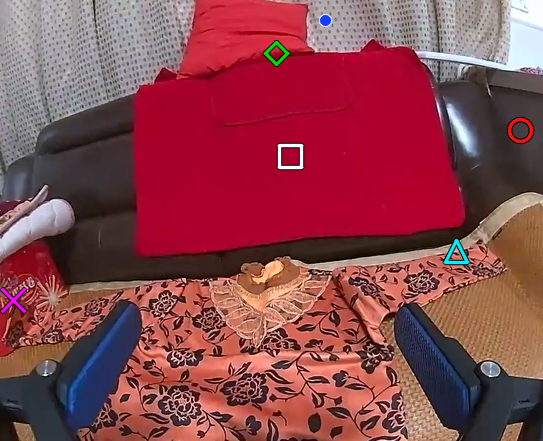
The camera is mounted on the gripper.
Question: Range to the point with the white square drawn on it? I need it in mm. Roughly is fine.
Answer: 800 millimetres

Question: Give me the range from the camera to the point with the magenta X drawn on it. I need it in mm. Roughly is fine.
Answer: 453 millimetres

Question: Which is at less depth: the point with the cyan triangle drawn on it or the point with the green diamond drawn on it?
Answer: the point with the cyan triangle drawn on it

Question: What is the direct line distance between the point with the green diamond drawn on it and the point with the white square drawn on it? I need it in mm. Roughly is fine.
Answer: 349 millimetres

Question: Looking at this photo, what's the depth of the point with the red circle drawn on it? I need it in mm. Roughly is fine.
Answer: 790 millimetres

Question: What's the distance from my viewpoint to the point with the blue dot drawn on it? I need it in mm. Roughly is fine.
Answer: 953 millimetres

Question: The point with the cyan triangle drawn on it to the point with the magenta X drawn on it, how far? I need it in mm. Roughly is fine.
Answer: 1039 millimetres

